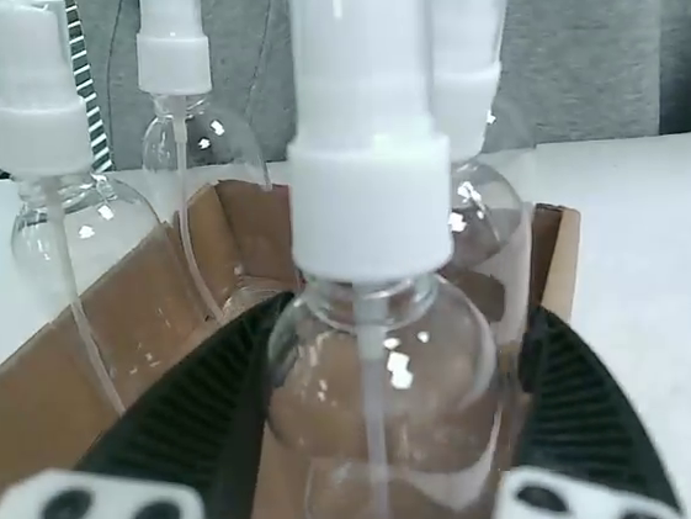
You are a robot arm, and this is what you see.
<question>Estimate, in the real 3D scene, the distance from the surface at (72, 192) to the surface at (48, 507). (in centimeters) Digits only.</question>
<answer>11.3</answer>
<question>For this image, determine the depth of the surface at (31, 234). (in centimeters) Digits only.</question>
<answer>16.2</answer>
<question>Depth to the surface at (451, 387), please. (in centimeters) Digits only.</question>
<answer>10.0</answer>
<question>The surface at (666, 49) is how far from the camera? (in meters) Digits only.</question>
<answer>0.335</answer>
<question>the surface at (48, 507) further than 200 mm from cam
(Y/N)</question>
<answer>N.</answer>
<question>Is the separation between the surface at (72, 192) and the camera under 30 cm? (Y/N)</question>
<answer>Y.</answer>
